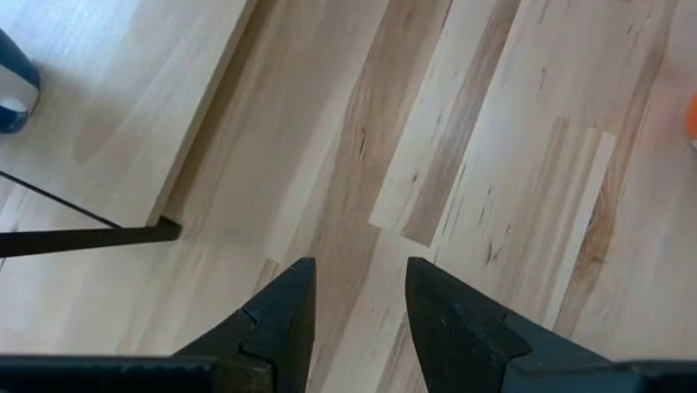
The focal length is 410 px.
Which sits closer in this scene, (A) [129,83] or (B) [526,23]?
(A) [129,83]

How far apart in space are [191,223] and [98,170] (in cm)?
6.9

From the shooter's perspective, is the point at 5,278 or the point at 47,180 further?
the point at 5,278

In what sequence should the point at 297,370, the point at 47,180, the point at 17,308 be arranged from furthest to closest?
the point at 17,308
the point at 47,180
the point at 297,370

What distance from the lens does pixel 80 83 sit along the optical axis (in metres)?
0.264

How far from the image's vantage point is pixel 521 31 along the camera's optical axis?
29.2 cm

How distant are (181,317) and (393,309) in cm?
14.6

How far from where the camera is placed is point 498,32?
29.3 cm

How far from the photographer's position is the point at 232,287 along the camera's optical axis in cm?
27.9

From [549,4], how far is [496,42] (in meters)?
0.046

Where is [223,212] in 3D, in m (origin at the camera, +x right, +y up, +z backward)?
(-0.089, -0.011, -0.288)

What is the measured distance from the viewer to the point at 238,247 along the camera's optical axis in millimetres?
283

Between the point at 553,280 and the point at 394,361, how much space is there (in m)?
0.113

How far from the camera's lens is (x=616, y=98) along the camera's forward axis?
0.280m

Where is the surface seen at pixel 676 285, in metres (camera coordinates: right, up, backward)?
(0.200, -0.055, -0.258)

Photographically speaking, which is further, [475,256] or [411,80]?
[411,80]

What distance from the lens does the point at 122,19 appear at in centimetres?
26.9

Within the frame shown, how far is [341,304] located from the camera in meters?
0.271

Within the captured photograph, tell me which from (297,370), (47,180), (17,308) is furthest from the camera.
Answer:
(17,308)

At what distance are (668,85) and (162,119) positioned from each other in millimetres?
329

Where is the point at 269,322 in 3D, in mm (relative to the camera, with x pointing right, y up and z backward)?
(-13, -21, -68)

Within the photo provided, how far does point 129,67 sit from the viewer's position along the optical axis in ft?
0.863

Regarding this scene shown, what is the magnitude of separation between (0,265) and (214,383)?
14.36 inches
